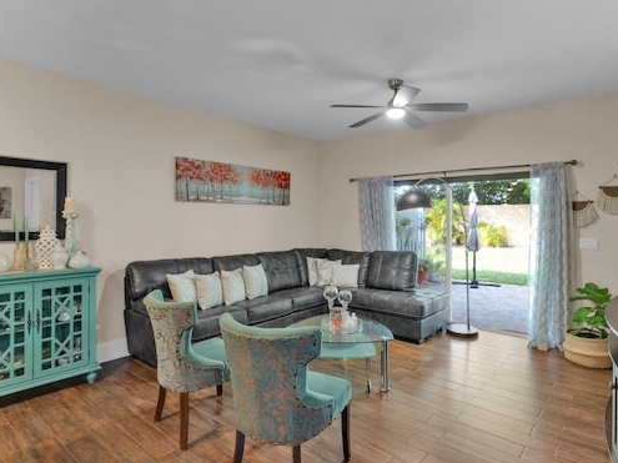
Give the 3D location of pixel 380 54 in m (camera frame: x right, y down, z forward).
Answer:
(0.58, -1.44, 2.97)

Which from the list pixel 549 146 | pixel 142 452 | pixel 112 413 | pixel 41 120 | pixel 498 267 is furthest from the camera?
pixel 498 267

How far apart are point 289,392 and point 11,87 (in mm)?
3533

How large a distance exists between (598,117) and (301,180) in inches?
158

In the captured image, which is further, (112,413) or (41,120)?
(41,120)

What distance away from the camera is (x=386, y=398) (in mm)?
3002

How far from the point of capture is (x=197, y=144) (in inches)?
185

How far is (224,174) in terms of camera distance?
499 cm

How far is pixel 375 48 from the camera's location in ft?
9.43

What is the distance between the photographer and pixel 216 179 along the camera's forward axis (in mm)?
4906

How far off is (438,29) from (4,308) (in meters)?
3.83

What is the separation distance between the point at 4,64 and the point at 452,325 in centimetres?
544

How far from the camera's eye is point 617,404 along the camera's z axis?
1.98 meters

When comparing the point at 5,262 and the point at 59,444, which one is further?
the point at 5,262

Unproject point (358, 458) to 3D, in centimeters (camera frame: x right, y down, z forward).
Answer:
(31, 137, 225)

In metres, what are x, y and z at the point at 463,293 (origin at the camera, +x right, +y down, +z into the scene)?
(2.72, 1.09, 6.37)

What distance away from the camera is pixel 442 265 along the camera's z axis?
204 inches

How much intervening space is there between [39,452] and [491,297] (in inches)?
247

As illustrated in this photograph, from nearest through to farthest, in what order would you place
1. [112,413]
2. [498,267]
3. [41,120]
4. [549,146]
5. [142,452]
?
[142,452]
[112,413]
[41,120]
[549,146]
[498,267]

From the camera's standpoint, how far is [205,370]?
2503 millimetres

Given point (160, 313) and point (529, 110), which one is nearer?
point (160, 313)

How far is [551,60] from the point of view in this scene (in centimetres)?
301

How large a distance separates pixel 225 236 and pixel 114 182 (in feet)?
4.88
